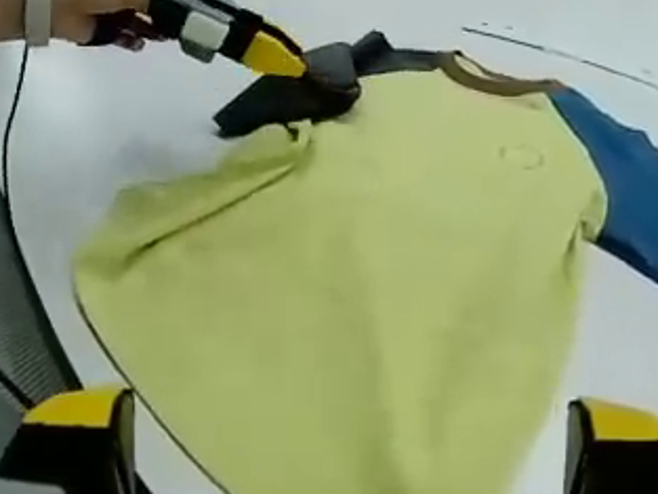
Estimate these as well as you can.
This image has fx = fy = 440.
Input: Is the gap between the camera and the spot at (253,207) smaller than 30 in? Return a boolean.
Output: True
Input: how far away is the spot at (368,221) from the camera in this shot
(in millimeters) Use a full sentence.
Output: Measured from the camera, the spot at (368,221) is 275 mm away.
